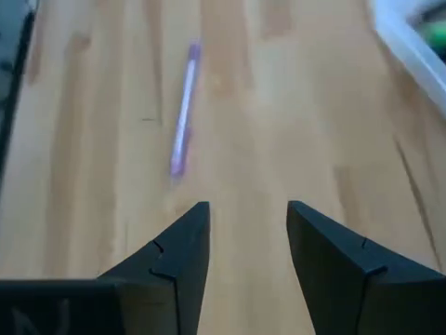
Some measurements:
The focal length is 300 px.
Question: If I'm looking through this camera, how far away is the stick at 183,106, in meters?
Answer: around 0.261 meters

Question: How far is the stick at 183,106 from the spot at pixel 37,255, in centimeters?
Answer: around 17.7 centimeters

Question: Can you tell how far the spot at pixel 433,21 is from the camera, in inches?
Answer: around 8.3 inches

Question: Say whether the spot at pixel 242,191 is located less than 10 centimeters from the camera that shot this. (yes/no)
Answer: no

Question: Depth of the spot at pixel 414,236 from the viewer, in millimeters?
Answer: around 173 millimeters

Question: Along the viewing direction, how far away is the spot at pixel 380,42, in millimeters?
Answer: around 222 millimeters

